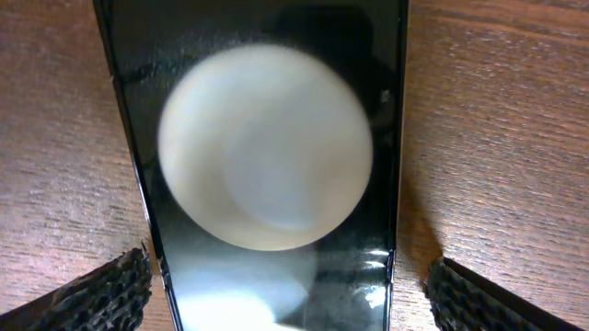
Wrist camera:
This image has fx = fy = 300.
Input: From the tips of the fingers, how far is it to the phone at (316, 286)? Roughly is fine.
Output: 1 cm
